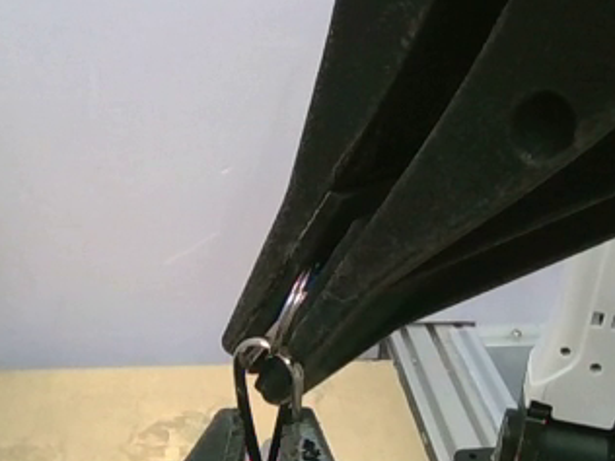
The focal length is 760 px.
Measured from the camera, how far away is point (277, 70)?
671 mm

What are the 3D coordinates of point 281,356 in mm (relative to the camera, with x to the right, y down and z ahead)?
(-5, 22, 132)

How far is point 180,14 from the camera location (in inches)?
25.34

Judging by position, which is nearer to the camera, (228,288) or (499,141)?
(499,141)

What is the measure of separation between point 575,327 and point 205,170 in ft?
1.272

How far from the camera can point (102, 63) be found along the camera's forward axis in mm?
651

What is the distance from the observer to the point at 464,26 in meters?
0.095

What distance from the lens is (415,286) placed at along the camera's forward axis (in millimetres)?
137

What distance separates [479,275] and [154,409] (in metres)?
0.559

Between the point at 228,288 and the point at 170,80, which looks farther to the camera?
the point at 228,288

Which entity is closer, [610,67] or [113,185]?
[610,67]

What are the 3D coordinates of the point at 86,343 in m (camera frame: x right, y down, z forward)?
(-0.222, 0.114, 0.753)

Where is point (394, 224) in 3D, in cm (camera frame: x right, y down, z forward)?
(1.2, -0.1, 10.9)

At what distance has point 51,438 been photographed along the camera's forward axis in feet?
2.009

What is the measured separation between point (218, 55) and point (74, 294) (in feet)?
0.881

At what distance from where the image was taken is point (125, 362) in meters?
0.769

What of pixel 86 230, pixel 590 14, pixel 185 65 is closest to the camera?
pixel 590 14

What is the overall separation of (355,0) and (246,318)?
0.059m

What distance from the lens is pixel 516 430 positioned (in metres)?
0.454

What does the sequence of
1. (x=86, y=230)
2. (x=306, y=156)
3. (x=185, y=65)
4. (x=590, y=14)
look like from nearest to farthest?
1. (x=590, y=14)
2. (x=306, y=156)
3. (x=185, y=65)
4. (x=86, y=230)

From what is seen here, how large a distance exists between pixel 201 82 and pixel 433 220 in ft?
1.927

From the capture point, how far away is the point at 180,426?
63.3cm

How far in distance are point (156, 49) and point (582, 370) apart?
0.432 m
